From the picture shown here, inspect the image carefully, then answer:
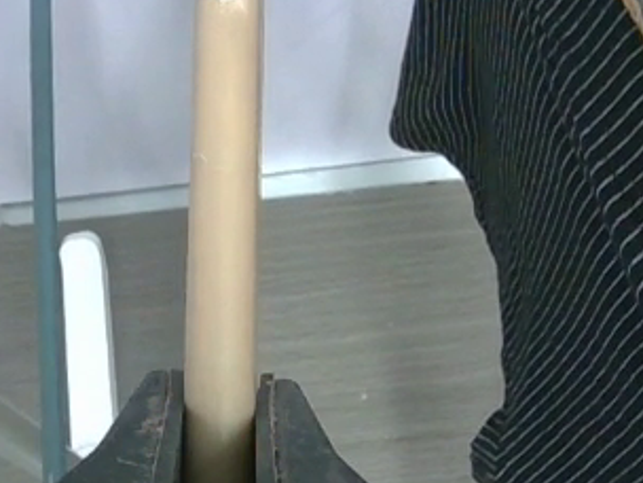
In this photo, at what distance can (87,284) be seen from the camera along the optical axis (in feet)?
2.10

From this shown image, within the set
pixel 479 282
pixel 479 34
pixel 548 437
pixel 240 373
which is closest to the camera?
pixel 240 373

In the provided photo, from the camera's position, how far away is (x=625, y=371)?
295 millimetres

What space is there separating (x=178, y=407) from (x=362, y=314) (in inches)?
20.30

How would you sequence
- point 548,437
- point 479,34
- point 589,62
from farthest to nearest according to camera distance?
1. point 479,34
2. point 548,437
3. point 589,62

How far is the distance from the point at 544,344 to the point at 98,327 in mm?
365

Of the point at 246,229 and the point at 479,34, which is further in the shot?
the point at 479,34

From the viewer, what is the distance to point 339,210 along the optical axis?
67.8 cm

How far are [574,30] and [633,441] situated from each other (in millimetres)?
129

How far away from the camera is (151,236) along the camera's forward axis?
0.68 metres

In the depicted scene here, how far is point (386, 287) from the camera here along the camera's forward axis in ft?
2.12

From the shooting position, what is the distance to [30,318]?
0.65 m

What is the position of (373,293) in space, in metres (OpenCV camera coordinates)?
(0.034, 0.037, 0.646)

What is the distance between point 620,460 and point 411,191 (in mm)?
387

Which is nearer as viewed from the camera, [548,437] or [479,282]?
[548,437]

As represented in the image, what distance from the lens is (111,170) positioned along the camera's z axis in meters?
0.68

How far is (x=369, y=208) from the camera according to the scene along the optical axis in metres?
0.68

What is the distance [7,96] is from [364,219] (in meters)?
0.27

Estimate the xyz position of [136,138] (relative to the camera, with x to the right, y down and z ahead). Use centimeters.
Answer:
(-13.3, -7.3, 64.8)

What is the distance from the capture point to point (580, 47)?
276 mm

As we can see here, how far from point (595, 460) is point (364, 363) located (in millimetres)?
301

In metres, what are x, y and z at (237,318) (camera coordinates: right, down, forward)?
(-0.012, 0.011, 0.128)
